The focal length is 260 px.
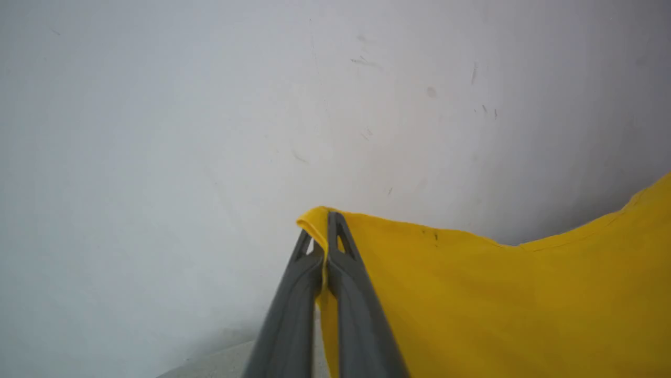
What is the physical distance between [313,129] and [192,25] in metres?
0.181

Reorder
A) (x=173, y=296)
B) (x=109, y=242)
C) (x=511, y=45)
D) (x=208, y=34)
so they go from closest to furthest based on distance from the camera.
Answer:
1. (x=208, y=34)
2. (x=511, y=45)
3. (x=109, y=242)
4. (x=173, y=296)

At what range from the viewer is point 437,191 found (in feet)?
1.405

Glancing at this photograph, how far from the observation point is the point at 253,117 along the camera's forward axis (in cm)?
33.9

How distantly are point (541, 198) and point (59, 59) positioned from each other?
735mm

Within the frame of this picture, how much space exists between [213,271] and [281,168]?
9.42 inches

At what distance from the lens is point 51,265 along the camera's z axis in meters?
0.414

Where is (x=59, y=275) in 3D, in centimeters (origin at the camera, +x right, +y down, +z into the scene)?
(-47.5, 16.0, 42.6)

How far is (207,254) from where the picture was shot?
44.1 cm

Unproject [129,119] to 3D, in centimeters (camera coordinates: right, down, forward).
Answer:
(-25.9, -8.0, 32.1)

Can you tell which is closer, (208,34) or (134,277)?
(208,34)

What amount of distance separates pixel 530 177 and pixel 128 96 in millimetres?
606

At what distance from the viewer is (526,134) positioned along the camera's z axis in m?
0.393

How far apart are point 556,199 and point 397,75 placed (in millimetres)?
394

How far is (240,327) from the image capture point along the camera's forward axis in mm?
485

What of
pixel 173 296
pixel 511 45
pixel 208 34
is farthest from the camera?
pixel 173 296

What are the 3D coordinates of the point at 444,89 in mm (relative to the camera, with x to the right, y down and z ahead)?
(148, -125, 347)

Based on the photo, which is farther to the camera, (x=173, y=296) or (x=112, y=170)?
(x=173, y=296)

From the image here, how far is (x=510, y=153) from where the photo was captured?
16.05 inches

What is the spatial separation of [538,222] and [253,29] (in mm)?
580

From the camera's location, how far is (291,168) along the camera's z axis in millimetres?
380

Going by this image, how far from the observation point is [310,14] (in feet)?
0.951

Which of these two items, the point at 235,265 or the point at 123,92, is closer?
the point at 123,92
